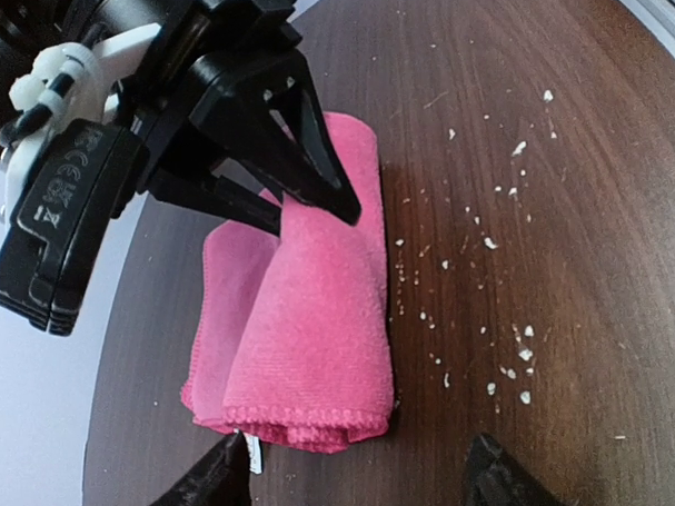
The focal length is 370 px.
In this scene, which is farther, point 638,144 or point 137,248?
point 137,248

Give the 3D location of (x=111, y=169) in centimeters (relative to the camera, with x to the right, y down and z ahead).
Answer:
(-5.4, -2.0, 7.7)

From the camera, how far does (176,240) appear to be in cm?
40.4

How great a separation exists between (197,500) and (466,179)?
15.8 centimetres

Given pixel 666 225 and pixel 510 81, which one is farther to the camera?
pixel 510 81

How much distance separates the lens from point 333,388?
11.0 cm

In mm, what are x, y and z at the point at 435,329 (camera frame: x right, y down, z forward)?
(39, 31, 144)

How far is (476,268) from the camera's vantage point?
14.2 cm

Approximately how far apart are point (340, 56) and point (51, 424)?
61.8 centimetres

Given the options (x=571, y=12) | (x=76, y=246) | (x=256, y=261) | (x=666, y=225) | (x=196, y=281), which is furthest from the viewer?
(x=196, y=281)

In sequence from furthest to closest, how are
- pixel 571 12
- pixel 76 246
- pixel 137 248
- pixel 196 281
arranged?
pixel 137 248, pixel 196 281, pixel 571 12, pixel 76 246

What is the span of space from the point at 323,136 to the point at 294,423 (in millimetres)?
114

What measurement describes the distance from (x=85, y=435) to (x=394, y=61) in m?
0.627

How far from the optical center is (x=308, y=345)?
0.382ft

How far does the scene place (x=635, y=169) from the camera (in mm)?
107

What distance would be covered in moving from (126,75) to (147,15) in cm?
2.5

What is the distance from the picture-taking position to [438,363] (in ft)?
0.448

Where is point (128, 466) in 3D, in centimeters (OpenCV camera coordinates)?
(-21.5, 21.4, 29.7)

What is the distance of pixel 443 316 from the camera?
144 mm

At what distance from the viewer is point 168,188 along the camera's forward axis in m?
0.139

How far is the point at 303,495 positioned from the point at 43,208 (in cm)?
16.0

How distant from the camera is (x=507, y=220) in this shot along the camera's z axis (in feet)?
0.458

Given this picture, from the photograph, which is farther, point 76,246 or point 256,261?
point 256,261
